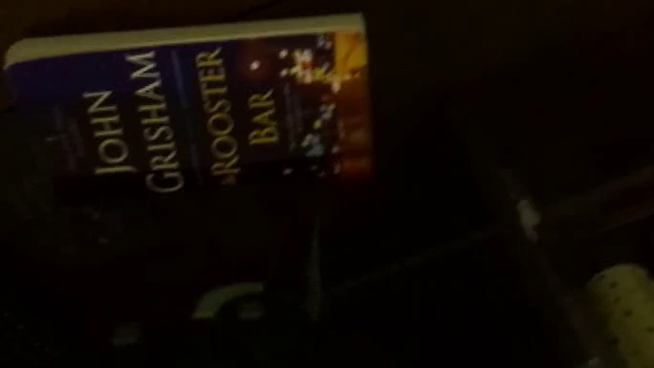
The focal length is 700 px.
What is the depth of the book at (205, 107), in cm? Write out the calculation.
Real span ≈ 19.0 cm
Edge pixels: (26, 121), (368, 96)
Apparent span = √((368 - 26)² + (121 - 96)²) = 343 px
Distance = focal length × real span / apparent span = 700 × 19.0 / 343 = 38.8 cm
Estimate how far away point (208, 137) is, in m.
0.410
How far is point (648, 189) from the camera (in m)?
0.514
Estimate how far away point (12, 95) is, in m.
0.378
